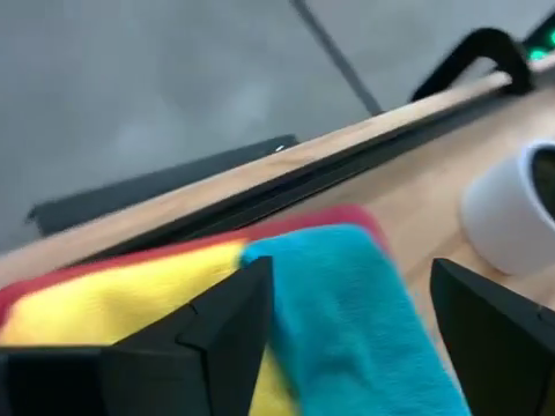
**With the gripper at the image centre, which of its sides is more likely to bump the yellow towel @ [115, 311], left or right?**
left

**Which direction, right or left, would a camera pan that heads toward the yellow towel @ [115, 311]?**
left

